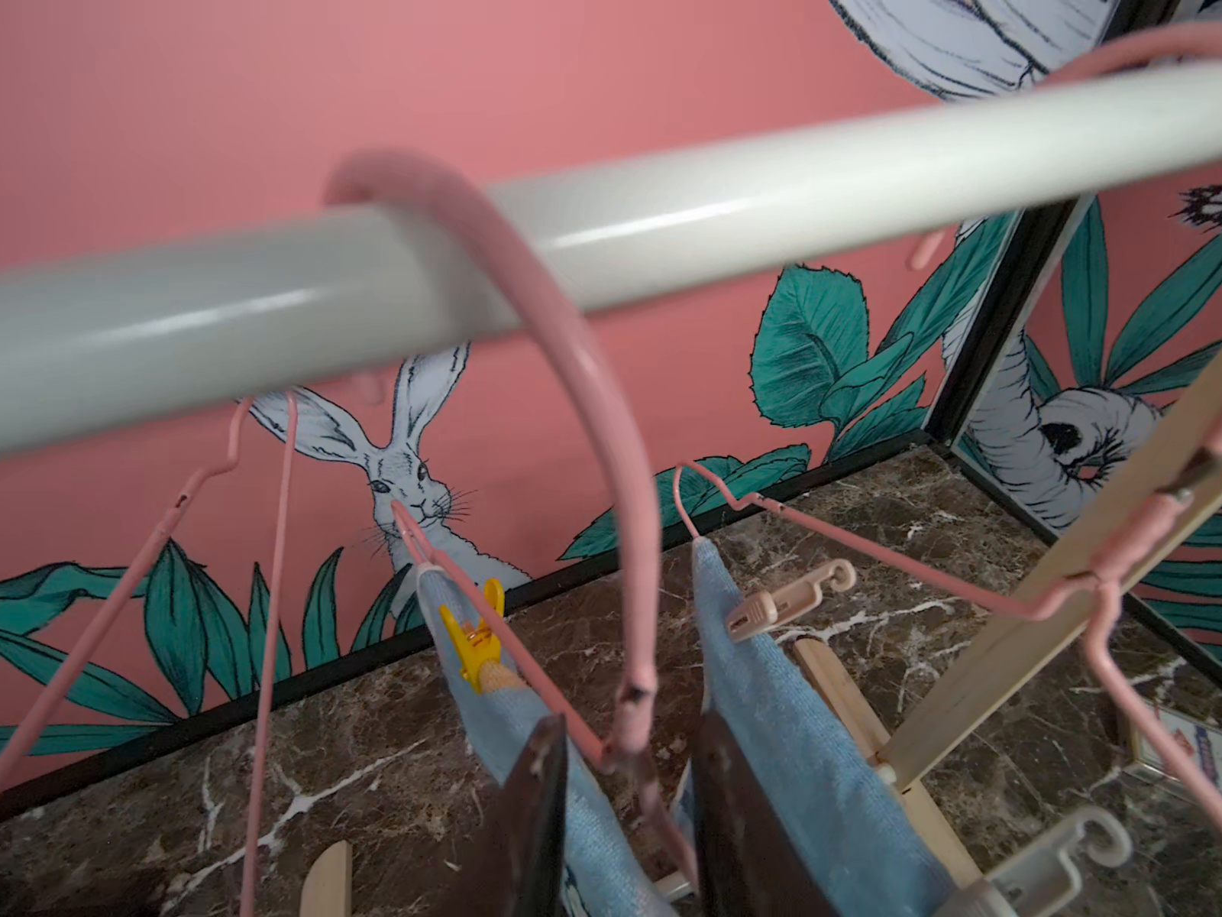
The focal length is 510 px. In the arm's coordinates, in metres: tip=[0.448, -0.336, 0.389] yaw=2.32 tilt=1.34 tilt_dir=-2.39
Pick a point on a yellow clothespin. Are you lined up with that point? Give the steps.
Yellow clothespin: at (477, 644)
Spot straight below the gripper: (621, 734)
Offset right in the image ≈ -0.067 m
Offset up in the image ≈ 0.085 m
Image right, in the arm's axes = (cos(yaw), sin(yaw)) = (cos(2.32), sin(2.32)) = (-0.681, 0.732)
Image up, in the arm's axes = (-sin(yaw), cos(yaw)) = (-0.732, -0.681)
Move = offset right · image right + offset up · image up = -0.067 · (-0.681, 0.732) + 0.085 · (-0.732, -0.681) = (-0.017, -0.107) m
Target = tip + move = (0.448, -0.336) + (-0.017, -0.107) = (0.431, -0.443) m
Distance to move = √((-0.017)² + (-0.107)²) = 0.108 m
Lined up (within 0.02 m)? 0.108 ≥ 0.02, so no
